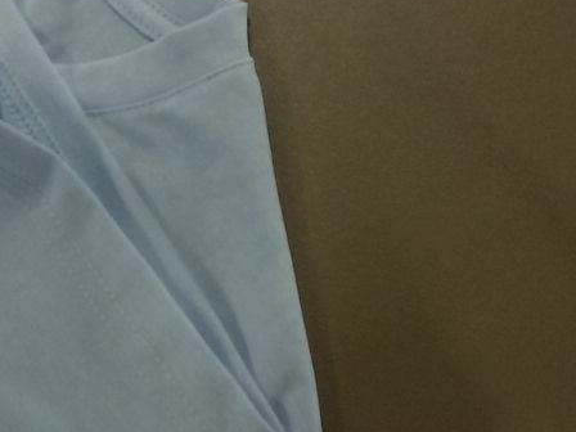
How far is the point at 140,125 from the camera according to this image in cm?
17.4

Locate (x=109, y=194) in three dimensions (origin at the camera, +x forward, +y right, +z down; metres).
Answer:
(0.170, -0.052, -0.006)

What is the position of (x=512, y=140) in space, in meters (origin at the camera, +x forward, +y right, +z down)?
(0.169, 0.062, -0.021)

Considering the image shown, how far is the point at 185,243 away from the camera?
0.167 meters

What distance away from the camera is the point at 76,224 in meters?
0.169

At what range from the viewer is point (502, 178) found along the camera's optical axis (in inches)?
6.57

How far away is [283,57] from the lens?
6.95 inches

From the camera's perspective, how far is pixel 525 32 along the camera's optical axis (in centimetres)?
17.4

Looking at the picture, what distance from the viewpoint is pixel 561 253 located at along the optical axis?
0.162 m

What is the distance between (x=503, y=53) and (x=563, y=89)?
1.9 centimetres

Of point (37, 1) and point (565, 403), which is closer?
point (565, 403)

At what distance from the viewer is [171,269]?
166mm

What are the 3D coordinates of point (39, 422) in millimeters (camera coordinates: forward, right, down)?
(161, -68, 56)

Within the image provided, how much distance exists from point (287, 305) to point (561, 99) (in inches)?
3.76

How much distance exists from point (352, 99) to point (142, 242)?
0.073 meters

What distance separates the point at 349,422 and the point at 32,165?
116 mm

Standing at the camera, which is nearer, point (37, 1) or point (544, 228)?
point (544, 228)

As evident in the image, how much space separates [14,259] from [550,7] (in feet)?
0.565

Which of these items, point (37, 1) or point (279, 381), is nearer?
point (279, 381)

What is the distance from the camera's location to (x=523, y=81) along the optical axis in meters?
0.171

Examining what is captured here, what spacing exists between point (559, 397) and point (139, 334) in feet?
0.360
